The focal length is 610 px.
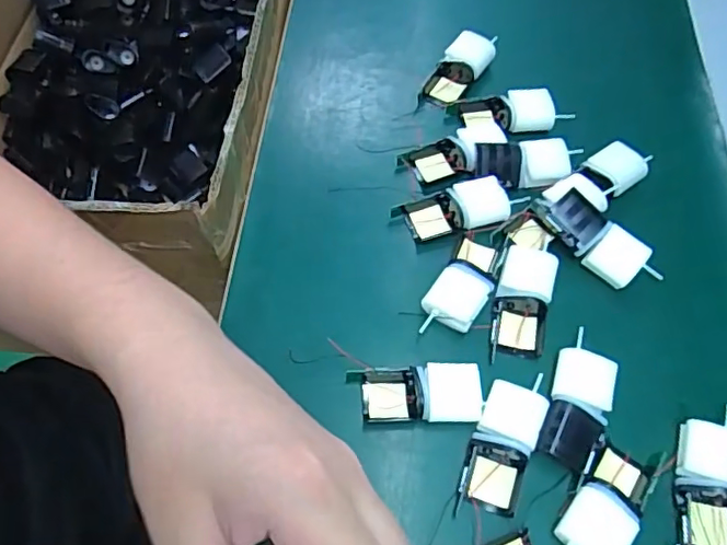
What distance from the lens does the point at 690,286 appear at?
0.46 metres

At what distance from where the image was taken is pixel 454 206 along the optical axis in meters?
0.47

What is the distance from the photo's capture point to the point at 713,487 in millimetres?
378

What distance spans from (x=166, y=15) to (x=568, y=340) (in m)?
0.62

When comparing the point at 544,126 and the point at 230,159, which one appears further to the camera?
the point at 544,126

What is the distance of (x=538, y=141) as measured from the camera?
49.9 cm

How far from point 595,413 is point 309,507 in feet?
0.85

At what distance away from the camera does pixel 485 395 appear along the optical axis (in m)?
0.40

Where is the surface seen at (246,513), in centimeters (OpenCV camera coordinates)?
(-3.9, 8.2, 20.5)

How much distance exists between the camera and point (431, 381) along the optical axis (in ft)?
1.34

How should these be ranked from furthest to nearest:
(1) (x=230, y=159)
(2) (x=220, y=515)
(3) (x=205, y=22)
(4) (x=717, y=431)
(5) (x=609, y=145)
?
(3) (x=205, y=22) > (5) (x=609, y=145) > (1) (x=230, y=159) > (4) (x=717, y=431) > (2) (x=220, y=515)

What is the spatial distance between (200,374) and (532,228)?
0.32m

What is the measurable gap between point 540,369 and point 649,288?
0.11 m

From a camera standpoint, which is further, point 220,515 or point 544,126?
point 544,126

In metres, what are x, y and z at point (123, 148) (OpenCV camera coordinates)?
(-0.282, -0.146, 0.706)

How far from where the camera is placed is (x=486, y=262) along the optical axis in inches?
18.40

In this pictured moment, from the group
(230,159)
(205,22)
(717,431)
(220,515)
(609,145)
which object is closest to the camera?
(220,515)

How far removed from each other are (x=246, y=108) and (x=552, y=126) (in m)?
0.25

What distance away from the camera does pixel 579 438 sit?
391mm

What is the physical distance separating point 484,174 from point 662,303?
0.531 feet

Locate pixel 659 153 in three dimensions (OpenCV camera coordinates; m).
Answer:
(0.244, -0.098, 0.513)

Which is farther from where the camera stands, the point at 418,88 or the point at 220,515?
the point at 418,88

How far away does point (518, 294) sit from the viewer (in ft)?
1.43
